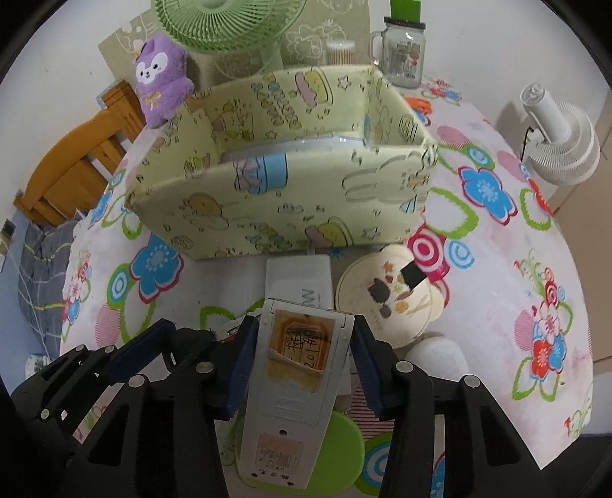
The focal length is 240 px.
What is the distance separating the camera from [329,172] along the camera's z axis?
0.11m

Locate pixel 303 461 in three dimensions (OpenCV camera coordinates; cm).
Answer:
(0.0, 10.7, 9.3)

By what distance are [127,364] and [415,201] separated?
19.2 centimetres

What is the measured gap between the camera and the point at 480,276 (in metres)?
0.16

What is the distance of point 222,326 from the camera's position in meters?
0.18

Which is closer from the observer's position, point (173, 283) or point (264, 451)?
point (264, 451)

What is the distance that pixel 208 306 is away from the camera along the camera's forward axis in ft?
0.62

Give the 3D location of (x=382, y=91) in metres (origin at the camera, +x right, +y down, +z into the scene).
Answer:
(0.065, -0.141, 0.149)

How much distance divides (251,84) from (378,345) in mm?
245

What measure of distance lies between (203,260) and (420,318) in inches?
7.54

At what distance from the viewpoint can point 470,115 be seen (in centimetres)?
26.7

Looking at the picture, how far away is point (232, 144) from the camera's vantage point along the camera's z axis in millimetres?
245

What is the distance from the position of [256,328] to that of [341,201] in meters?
0.09

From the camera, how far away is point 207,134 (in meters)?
0.22

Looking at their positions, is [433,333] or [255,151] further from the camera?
[255,151]

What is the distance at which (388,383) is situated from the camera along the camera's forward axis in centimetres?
6.8

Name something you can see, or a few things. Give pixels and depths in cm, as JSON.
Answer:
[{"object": "box", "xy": [282, 214], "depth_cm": 14.4}]

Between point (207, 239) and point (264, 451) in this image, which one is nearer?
point (264, 451)
